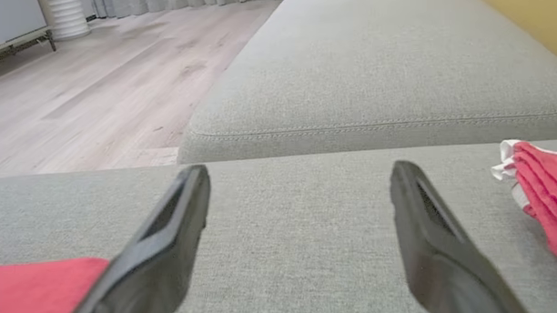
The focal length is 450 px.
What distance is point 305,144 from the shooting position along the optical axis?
566 millimetres

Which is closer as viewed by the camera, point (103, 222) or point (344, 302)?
point (344, 302)

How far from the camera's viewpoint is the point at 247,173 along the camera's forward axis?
400 mm

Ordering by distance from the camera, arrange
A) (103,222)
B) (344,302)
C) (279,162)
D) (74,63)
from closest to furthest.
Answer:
(344,302)
(103,222)
(279,162)
(74,63)

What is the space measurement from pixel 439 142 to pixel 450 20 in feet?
1.26

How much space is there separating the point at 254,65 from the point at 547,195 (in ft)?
1.90

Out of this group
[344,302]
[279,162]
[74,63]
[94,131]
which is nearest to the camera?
[344,302]

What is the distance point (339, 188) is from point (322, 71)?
334 mm

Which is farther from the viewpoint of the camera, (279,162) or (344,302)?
(279,162)

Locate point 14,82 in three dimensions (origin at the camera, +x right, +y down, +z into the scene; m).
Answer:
(-1.368, -0.385, 2.347)

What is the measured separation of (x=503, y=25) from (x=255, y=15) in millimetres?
2390

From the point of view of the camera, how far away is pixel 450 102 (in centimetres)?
54.3

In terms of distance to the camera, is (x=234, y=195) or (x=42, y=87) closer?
(x=234, y=195)

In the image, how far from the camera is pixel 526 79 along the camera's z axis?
0.56 meters

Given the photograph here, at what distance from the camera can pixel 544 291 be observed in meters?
0.23

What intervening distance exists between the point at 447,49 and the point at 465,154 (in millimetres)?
338

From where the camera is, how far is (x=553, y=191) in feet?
0.74

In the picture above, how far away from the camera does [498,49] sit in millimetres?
653

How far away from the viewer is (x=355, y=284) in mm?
250

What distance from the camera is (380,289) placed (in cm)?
24.4

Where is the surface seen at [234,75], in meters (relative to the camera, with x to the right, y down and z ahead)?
(-0.073, -0.135, 0.743)

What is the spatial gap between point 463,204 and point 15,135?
5.677ft

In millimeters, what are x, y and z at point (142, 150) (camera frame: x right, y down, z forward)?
(-410, -18, 1371)
